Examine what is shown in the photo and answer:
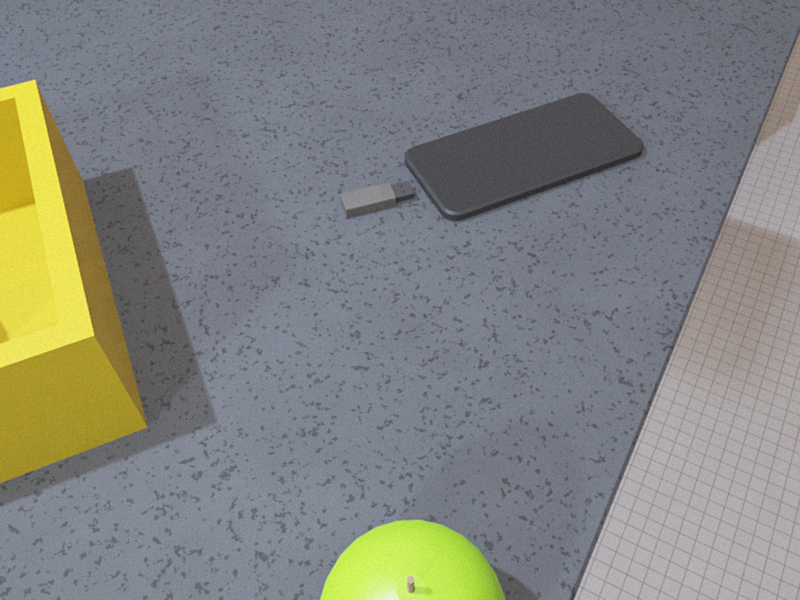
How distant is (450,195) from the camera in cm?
44.5

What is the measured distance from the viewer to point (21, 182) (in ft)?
1.464

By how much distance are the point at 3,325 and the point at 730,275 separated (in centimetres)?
148.1

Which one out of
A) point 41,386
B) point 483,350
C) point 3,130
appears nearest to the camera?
point 41,386

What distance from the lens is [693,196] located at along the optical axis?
451 millimetres

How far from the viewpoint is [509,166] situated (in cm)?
46.1

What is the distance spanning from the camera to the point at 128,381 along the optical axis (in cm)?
35.1

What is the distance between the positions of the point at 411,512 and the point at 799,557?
1111 millimetres

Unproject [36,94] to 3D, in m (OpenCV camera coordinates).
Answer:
(-0.202, -0.114, 0.409)

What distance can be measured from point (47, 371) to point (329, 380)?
0.130 m

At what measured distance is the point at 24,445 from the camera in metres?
0.331

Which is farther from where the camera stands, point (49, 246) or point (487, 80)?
point (487, 80)

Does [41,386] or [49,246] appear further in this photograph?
[49,246]

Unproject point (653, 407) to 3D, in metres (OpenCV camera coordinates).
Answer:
(0.469, 0.199, 1.363)

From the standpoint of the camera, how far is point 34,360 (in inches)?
11.70

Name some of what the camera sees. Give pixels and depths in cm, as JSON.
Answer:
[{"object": "phone", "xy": [520, 155], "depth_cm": 46.7}]

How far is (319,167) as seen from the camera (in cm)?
47.8

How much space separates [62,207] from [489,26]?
1.206ft
